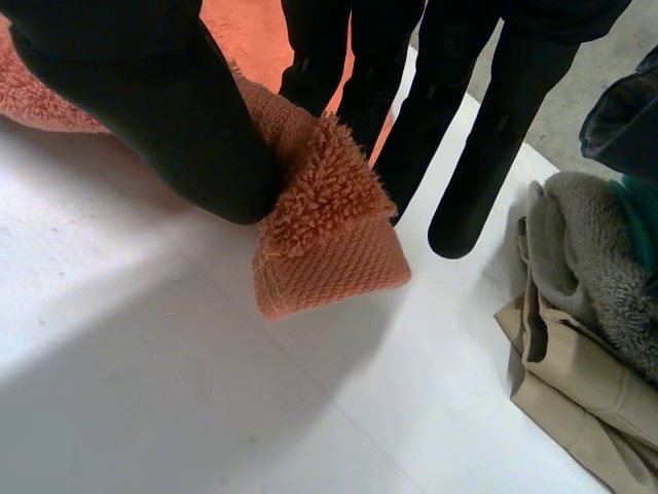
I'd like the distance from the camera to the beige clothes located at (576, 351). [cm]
~18.5 cm
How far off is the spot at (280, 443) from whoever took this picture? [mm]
~134 mm
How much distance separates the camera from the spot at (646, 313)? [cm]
~17.4 cm
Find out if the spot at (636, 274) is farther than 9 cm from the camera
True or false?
True
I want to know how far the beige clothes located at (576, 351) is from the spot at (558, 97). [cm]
~46.2 cm
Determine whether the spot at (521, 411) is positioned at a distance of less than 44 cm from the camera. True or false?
True
